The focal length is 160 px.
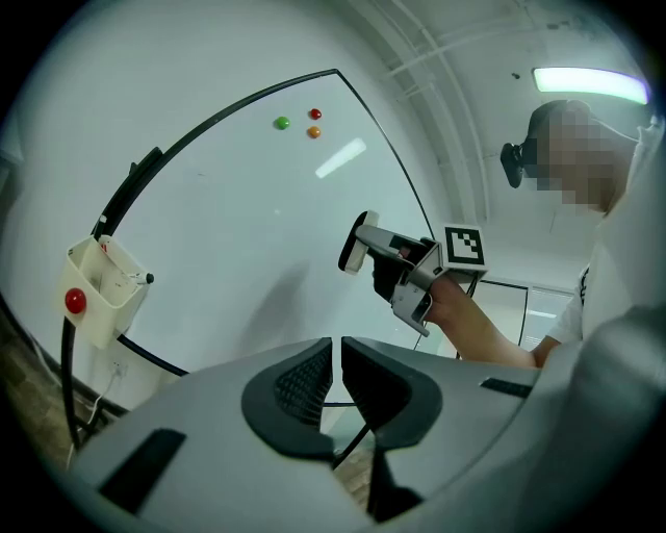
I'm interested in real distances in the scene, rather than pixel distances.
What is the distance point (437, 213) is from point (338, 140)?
6.643ft

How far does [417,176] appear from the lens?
4.604ft

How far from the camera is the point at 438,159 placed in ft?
5.70

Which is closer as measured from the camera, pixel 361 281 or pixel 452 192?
pixel 361 281

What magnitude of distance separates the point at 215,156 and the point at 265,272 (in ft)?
0.78

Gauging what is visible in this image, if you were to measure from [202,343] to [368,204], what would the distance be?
52.8 cm

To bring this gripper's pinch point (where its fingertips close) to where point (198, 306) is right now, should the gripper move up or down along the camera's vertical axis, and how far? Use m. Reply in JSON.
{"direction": "down", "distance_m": 0.022}

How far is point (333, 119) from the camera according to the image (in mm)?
340

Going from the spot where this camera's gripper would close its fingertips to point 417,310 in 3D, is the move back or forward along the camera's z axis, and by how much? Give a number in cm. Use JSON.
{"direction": "forward", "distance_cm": 8.3}

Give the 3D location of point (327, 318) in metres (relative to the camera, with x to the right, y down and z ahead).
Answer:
(-0.023, 0.140, 0.393)

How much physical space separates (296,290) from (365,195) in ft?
1.09

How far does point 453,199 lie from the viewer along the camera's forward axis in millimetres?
2091

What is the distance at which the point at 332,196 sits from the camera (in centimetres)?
36.8

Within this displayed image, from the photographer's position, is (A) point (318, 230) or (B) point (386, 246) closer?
(B) point (386, 246)

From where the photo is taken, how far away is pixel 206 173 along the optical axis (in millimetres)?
205

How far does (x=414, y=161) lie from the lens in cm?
134.5

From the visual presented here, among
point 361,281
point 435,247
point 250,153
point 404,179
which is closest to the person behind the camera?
point 435,247

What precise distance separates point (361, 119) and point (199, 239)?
56.1 cm

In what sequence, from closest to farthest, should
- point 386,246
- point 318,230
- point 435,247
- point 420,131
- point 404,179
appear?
point 435,247 < point 386,246 < point 318,230 < point 404,179 < point 420,131

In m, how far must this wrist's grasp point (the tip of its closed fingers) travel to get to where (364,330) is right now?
0.42

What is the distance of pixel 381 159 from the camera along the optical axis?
467mm

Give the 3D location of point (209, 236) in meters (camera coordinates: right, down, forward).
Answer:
(-0.218, -0.047, 0.226)

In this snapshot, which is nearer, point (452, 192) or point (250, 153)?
point (250, 153)

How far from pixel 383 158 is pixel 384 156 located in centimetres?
1.3

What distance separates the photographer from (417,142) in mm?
1372

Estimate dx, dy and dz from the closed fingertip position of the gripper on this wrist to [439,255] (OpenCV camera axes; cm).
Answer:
(12.2, -6.4, 6.6)

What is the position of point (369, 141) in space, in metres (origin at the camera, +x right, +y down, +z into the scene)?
(0.110, -0.400, 0.428)
